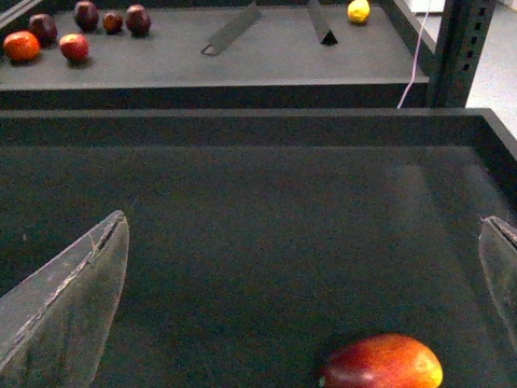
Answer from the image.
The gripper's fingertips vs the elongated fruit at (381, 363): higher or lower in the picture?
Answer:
higher
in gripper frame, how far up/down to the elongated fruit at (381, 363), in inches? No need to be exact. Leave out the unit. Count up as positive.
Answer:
-13
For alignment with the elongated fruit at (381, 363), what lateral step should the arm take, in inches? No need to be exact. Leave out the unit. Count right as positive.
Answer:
4
